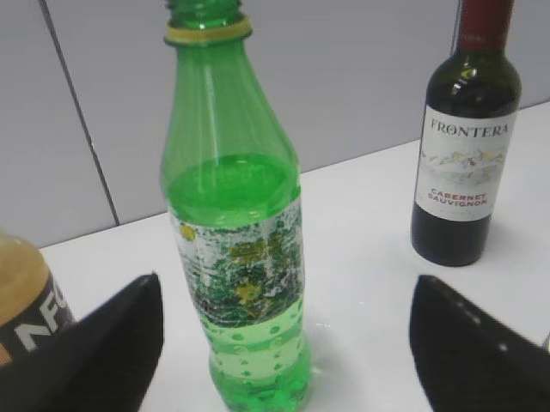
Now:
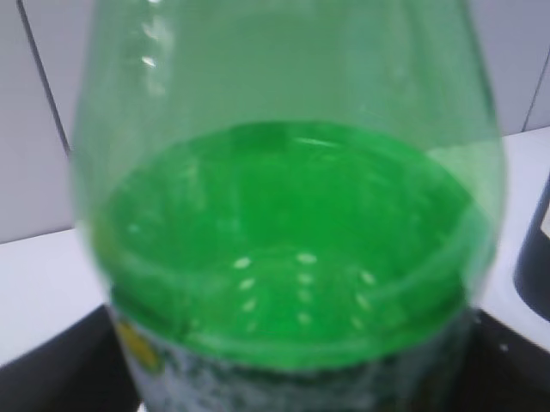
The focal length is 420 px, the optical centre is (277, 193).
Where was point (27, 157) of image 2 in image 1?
[72, 183]
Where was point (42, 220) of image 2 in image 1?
[82, 227]
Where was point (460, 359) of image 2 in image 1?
on the gripper
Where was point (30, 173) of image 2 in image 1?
[74, 194]
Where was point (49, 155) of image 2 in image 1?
[86, 181]
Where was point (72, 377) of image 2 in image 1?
on the gripper
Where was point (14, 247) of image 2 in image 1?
[65, 247]
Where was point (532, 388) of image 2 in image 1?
on the gripper
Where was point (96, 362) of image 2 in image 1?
on the gripper
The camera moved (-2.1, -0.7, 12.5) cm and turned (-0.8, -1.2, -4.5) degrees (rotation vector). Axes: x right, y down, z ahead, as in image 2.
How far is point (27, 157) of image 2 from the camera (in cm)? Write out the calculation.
In image 1: (72, 183)
Lens distortion: small
With the camera's turn undone = (72, 183) rotated by (0.8, 1.2, 4.5) degrees = (84, 162)
Parallax in x = 84 - 27 = 57 px
Pixels from centre = 84 - 277 = -193 px
Depth = (focal length * move right - pixels from centre * move ahead) / parallax = (420 * (-2.1) - (-193) * 12.5) / 57 = (-882 - (-2412.5)) / 57 = 1530.5 / 57 = 26.9 cm
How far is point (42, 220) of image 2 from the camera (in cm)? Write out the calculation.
In image 1: (82, 227)
Lens distortion: small
With the camera's turn undone = (82, 227) rotated by (0.8, 1.2, 4.5) degrees = (91, 206)
Parallax in x = 91 - 42 = 49 px
Pixels from centre = 91 - 277 = -186 px
Depth = (focal length * move right - pixels from centre * move ahead) / parallax = (420 * (-2.1) - (-186) * 12.5) / 49 = (-882 - (-2325)) / 49 = 1443 / 49 = 29.4 cm
